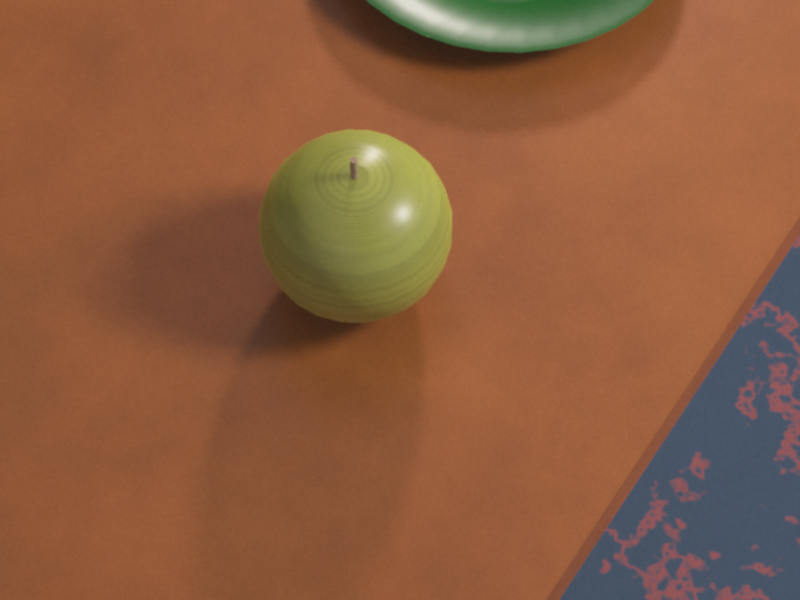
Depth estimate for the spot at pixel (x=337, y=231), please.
26.7 in.
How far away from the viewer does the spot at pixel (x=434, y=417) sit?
27.9 in.
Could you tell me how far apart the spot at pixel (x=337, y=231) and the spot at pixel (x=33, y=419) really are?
5.2 in.
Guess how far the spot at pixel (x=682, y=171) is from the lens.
30.0 in.
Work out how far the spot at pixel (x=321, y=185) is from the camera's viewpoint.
26.9 in.
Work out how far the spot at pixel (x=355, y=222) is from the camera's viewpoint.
26.7 in.
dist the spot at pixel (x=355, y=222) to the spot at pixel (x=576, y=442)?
4.4 in.
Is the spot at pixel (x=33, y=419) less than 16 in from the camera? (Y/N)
N.
